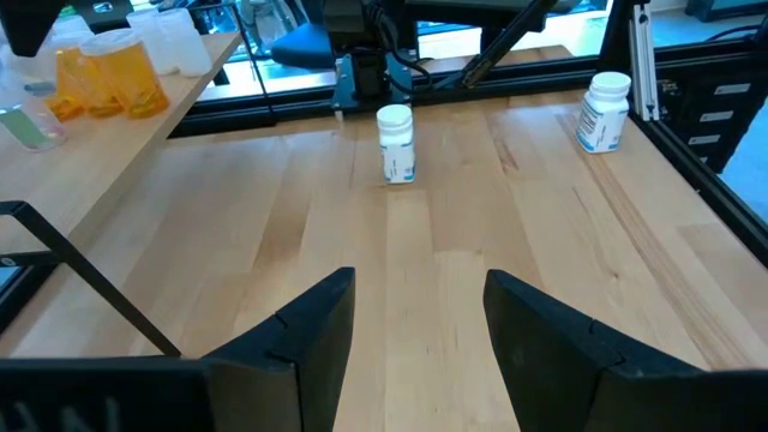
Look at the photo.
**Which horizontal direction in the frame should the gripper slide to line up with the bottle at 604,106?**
Right

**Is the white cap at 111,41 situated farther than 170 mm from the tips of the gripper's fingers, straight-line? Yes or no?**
Yes

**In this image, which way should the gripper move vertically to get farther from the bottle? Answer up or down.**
Down

